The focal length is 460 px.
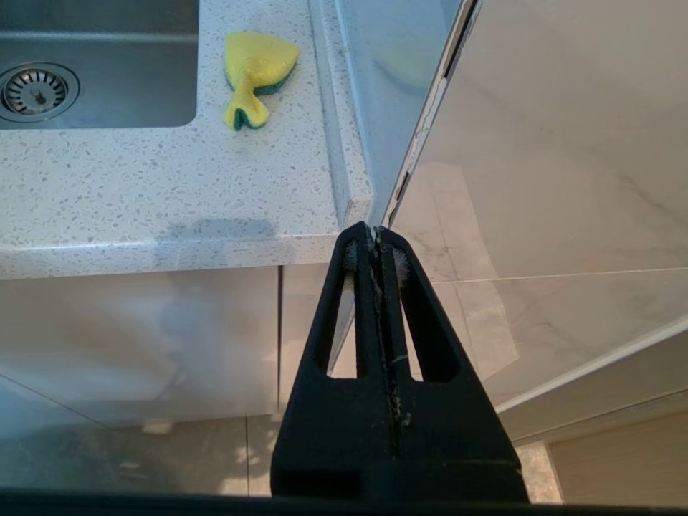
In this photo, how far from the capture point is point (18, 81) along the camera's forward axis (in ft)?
2.02

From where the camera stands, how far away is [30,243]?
0.924ft

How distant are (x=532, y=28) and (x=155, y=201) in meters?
0.24

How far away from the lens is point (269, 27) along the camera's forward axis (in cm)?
40.0

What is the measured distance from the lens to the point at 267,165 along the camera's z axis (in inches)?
13.06

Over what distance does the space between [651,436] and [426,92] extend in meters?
0.87

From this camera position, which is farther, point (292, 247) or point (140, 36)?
point (140, 36)

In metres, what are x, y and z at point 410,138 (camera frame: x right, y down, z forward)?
(0.031, -0.055, 0.216)

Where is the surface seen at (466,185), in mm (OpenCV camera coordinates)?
(64, -38, 246)

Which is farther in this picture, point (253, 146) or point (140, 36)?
point (140, 36)

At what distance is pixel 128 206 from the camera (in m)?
0.30

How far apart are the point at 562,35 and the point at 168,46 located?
0.65 meters

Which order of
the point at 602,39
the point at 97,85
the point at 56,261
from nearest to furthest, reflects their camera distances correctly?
the point at 602,39, the point at 56,261, the point at 97,85

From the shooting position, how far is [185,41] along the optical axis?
686mm

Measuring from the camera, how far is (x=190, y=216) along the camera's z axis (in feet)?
1.00

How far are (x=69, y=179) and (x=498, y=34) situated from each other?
0.28 meters

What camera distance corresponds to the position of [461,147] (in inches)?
8.64

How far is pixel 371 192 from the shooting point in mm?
283

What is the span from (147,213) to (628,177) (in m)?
0.29

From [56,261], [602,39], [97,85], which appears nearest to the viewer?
[602,39]

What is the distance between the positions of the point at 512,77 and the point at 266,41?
243 millimetres

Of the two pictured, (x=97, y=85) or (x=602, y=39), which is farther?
(x=97, y=85)

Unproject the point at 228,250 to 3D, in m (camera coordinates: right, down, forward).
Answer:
(-0.077, -0.005, 0.307)
